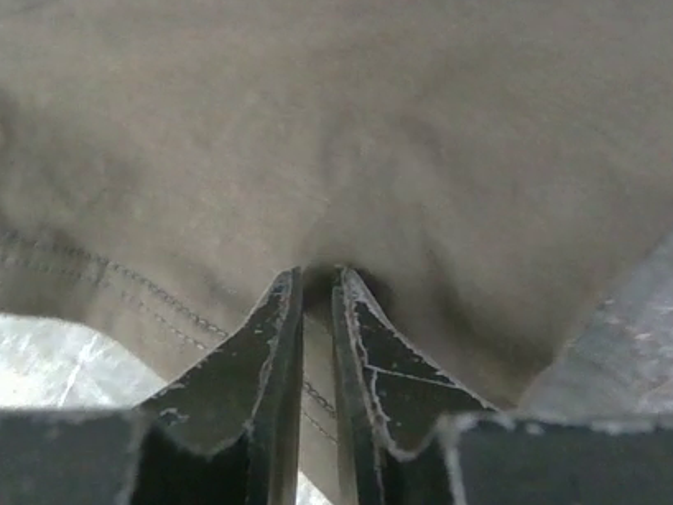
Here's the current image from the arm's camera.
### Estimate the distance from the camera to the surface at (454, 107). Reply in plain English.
The depth at the surface at (454, 107) is 14.2 centimeters.

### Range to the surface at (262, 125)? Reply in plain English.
From the viewpoint of this photo, the surface at (262, 125) is 15.0 centimeters away.

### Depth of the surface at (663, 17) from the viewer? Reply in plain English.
The surface at (663, 17) has a depth from the camera of 13.1 centimeters.

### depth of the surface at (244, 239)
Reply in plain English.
The z-distance from the camera to the surface at (244, 239) is 15.6 centimeters.

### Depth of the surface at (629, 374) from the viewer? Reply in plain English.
Seen from the camera, the surface at (629, 374) lies at a depth of 14.5 centimeters.

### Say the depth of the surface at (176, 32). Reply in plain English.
The range from the camera to the surface at (176, 32) is 14.8 centimeters.

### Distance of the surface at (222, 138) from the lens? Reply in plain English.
The camera is separated from the surface at (222, 138) by 15.3 centimeters.

